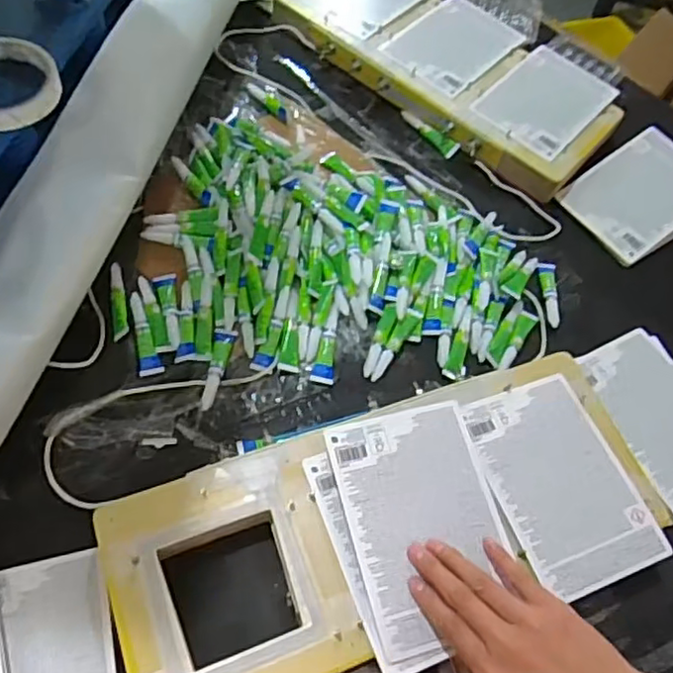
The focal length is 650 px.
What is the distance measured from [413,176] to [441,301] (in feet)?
0.567

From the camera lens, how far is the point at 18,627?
459 mm

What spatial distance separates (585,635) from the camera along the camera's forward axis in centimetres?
41.3

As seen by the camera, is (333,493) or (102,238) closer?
(333,493)

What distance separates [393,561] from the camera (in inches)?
18.45

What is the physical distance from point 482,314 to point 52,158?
414 mm

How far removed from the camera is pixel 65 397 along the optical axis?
0.549m

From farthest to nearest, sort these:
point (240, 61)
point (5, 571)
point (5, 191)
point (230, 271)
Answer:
point (240, 61) > point (230, 271) > point (5, 191) > point (5, 571)

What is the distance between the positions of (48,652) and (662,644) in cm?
46.6

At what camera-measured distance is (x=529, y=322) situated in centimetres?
64.4

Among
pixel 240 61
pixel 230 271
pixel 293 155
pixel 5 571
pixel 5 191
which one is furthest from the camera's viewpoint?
pixel 240 61

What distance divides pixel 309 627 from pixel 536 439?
239mm

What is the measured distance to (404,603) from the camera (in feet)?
1.498

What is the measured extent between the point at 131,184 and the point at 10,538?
1.021 feet

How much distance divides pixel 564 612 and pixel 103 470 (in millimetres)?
362

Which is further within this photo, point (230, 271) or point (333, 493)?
point (230, 271)

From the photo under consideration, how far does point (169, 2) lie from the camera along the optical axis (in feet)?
2.179

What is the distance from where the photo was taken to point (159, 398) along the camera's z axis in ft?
1.839

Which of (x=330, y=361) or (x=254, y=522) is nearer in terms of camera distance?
(x=254, y=522)

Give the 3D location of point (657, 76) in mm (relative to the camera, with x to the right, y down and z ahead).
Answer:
(735, -594, 1484)

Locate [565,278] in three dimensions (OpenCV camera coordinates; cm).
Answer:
(24.2, -6.1, 68.6)

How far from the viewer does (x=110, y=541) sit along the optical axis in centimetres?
46.8

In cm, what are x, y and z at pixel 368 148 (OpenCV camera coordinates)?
(3.7, -21.8, 75.6)
